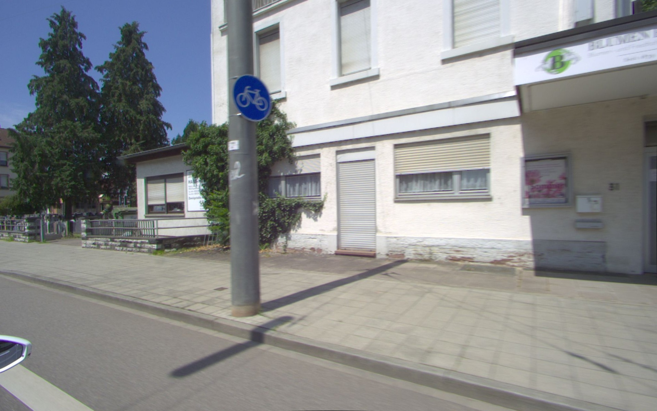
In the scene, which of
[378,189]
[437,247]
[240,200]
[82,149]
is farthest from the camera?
[82,149]

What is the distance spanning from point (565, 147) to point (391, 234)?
3.96 meters

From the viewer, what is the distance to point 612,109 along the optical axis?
6.12 m

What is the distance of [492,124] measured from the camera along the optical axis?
7.13 metres

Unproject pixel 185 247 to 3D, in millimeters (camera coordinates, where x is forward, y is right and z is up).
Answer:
(10984, -4700, -1125)

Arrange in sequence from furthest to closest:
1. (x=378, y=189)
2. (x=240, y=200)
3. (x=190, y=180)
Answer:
(x=190, y=180)
(x=378, y=189)
(x=240, y=200)

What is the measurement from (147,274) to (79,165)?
2210 centimetres

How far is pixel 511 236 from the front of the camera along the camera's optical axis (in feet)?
22.9

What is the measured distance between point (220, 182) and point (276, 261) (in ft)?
13.2

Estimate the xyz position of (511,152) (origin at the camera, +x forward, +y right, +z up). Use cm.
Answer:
(697, 378, 119)

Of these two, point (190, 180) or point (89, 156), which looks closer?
point (190, 180)

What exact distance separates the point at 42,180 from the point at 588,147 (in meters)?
30.6

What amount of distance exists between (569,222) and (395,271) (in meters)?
3.44

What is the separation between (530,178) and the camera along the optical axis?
6781 mm

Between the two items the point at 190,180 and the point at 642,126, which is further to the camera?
the point at 190,180

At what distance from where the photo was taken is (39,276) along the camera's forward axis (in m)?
7.51

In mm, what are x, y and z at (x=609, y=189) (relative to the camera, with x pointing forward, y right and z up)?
(6177, 5153, 398)

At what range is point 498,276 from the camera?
20.6ft

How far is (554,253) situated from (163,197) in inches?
522

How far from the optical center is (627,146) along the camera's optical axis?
6.02 meters

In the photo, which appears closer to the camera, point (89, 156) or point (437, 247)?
point (437, 247)

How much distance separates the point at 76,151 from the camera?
24.1m

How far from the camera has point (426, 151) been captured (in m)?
7.93
